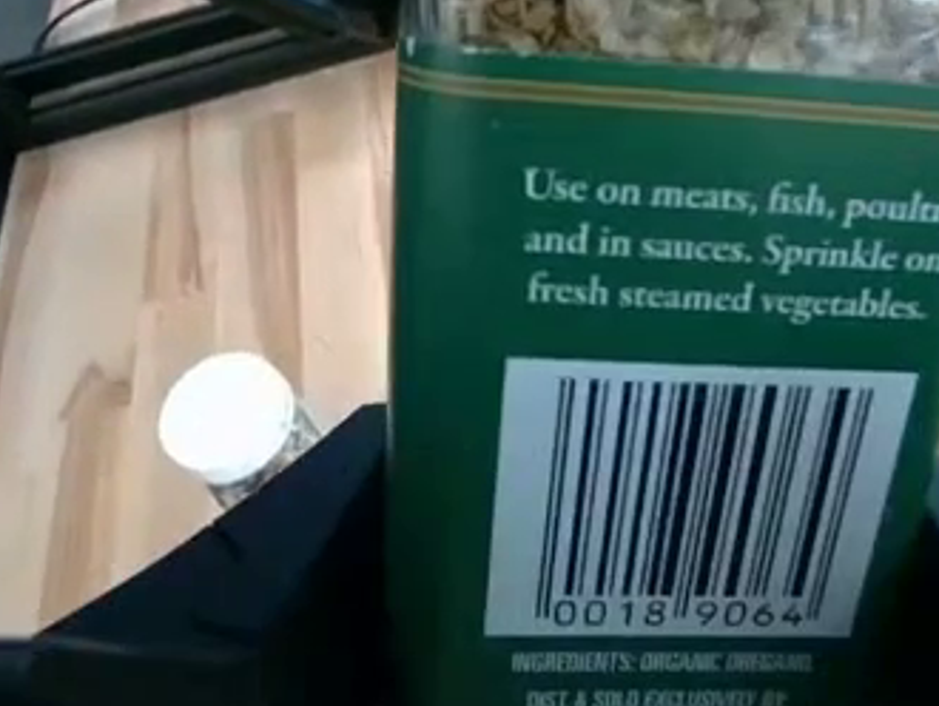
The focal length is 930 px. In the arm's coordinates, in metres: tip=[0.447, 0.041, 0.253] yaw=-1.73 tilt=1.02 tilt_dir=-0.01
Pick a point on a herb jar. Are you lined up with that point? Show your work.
Herb jar: pixel (718, 277)
Spot straight below the gripper: (618, 453)
Error right in the picture: about 0.013 m
Error up in the picture: about -0.012 m, after correcting for the viewing angle (in raw pixels, the point is above the landing spot)
Picture right, in the arm's axes = (cos(yaw), sin(yaw)) = (cos(-1.73), sin(-1.73)) = (-0.159, -0.987)
Picture up, in the arm's axes = (-sin(yaw), cos(yaw)) = (0.987, -0.159)
Move = error right * picture right + error up * picture up = 0.013 * (-0.159, -0.987) + (-0.012) * (0.987, -0.159) = (-0.014, -0.011) m
Goal = tip + move = (0.447, 0.041) + (-0.014, -0.011) = (0.433, 0.030) m
Distance to move = sqrt((-0.014)^2 + (-0.011)^2) = 0.018 m
Lined up (within 0.02 m)? 0.018 < 0.02, so yes
